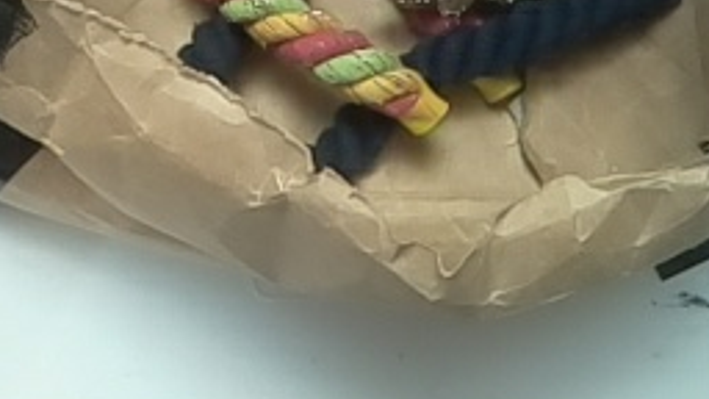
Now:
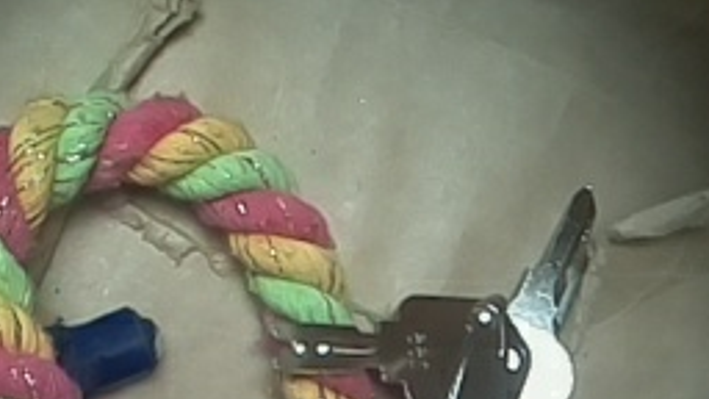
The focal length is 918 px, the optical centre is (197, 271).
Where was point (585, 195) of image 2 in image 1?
out of view
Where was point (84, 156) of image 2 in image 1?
out of view
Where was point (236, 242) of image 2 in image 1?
out of view
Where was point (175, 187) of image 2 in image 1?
out of view
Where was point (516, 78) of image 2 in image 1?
out of view
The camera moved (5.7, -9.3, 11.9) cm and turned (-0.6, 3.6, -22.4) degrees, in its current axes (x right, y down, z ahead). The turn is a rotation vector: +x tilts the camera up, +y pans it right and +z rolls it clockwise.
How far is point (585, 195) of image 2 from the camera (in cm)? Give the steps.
In image 1: out of view, so can't triangulate
Depth by eye ≈ 18.3 cm
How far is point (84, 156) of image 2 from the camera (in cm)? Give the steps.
In image 1: out of view, so can't triangulate
Depth by eye ≈ 15.5 cm
